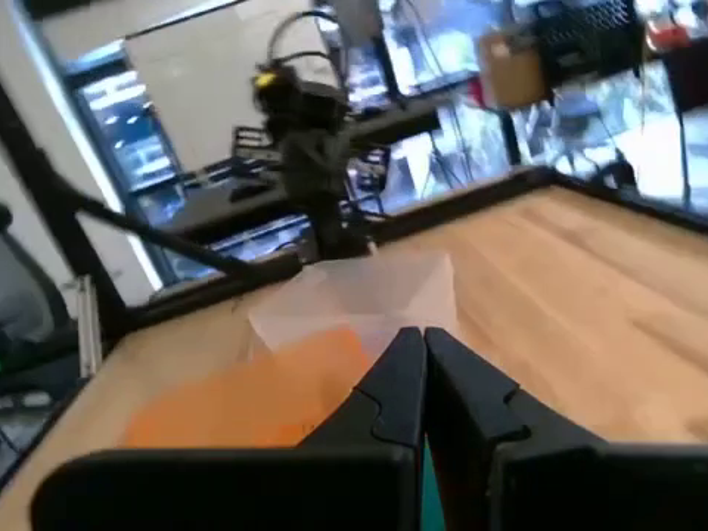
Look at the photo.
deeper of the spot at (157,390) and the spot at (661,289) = The spot at (157,390)
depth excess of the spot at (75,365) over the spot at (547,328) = 0.367 meters
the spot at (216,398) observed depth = 0.376 meters
